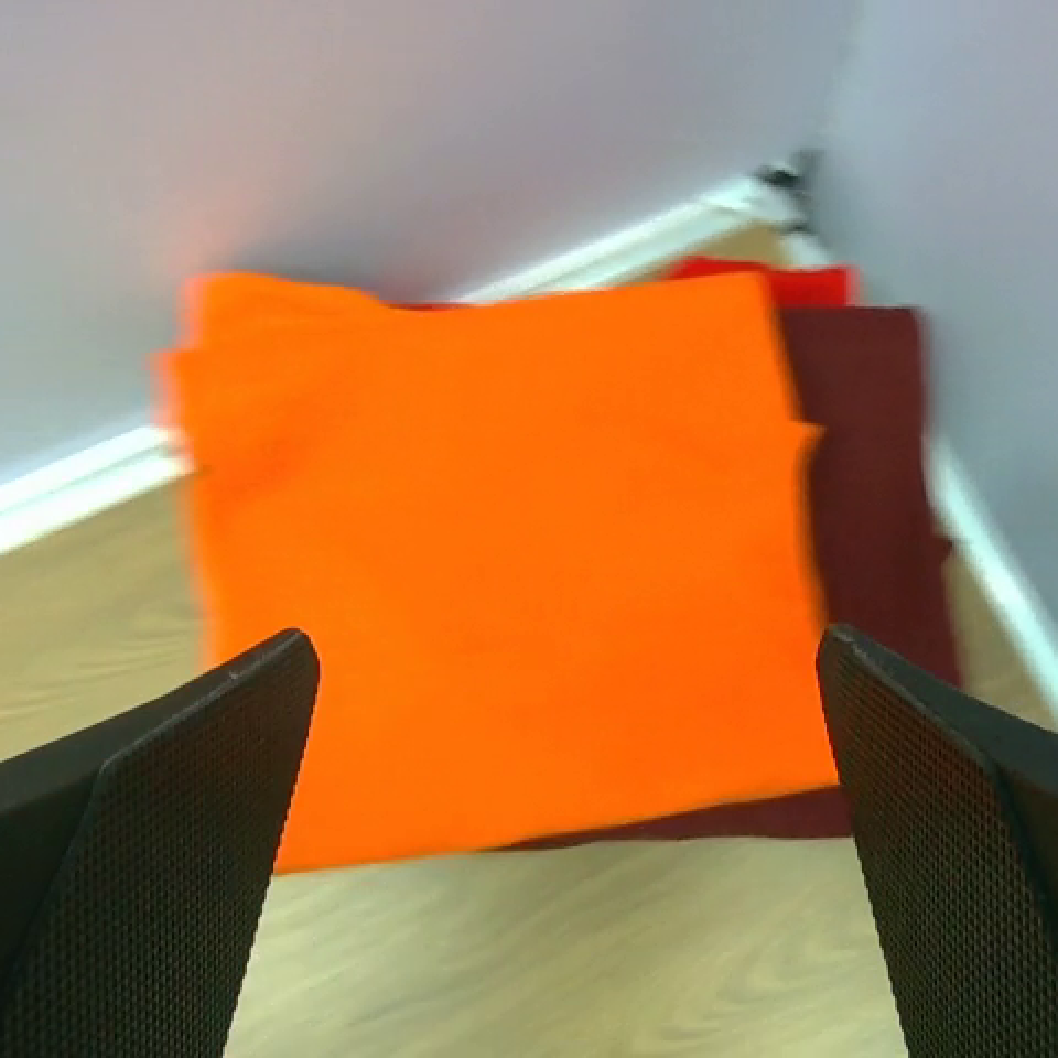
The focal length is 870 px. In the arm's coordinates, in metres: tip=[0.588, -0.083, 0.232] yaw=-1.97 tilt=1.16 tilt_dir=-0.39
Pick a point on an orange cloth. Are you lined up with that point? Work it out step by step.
Orange cloth: pixel (525, 516)
Where the gripper would land if it went straight down: (590, 720)
Error right in the picture ≈ -0.023 m
Error up in the picture ≈ 0.073 m
Picture right, in the arm's axes = (cos(yaw), sin(yaw)) = (cos(-1.97), sin(-1.97)) = (-0.389, -0.921)
Picture up, in the arm's axes = (-sin(yaw), cos(yaw)) = (0.921, -0.389)
Move = error right × picture right + error up × picture up = -0.023 × (-0.389, -0.921) + 0.073 × (0.921, -0.389) = (0.076, -0.007) m
Goal = tip + move = (0.588, -0.083) + (0.076, -0.007) = (0.664, -0.090) m
Distance to move = √(0.076² + (-0.007)²) = 0.076 m
Lined up (within 0.02 m)? 0.076 ≥ 0.02, so no
